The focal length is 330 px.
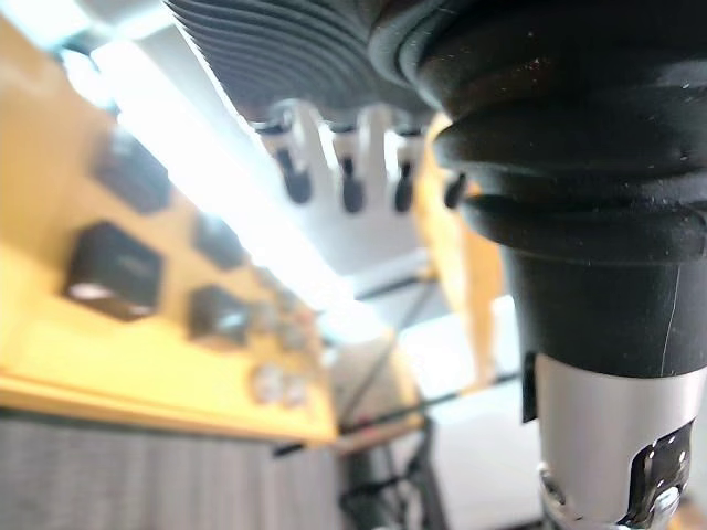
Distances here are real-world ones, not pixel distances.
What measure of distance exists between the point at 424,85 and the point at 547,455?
0.321ft

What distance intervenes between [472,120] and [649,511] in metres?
0.101

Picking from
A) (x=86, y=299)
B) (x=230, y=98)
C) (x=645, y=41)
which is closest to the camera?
(x=645, y=41)

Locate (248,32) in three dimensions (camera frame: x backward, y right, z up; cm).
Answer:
(-6.8, -2.4, 4.9)

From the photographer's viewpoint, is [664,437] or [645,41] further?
[664,437]

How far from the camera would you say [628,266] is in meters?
0.061

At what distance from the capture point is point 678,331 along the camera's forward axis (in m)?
0.064

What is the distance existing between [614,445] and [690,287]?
0.039m

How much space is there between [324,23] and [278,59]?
0.052 feet

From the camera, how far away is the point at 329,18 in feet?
0.206

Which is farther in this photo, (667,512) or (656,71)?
(667,512)

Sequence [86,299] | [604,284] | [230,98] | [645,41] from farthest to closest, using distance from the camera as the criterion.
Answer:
[86,299] > [230,98] > [604,284] > [645,41]

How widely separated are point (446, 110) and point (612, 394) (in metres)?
0.070

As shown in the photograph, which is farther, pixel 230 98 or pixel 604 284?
pixel 230 98

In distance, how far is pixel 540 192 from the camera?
6.0 centimetres

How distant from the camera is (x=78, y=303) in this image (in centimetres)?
40.0

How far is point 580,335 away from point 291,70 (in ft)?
0.290

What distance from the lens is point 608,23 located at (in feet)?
0.139

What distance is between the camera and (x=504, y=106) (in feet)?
0.179

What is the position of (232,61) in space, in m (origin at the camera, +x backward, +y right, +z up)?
(-0.075, -0.029, 0.048)

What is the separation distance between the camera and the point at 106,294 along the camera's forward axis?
40.0 cm

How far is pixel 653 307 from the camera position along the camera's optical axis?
63mm

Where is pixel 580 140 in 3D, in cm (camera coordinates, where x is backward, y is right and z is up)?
(-4.8, 3.1, 1.9)
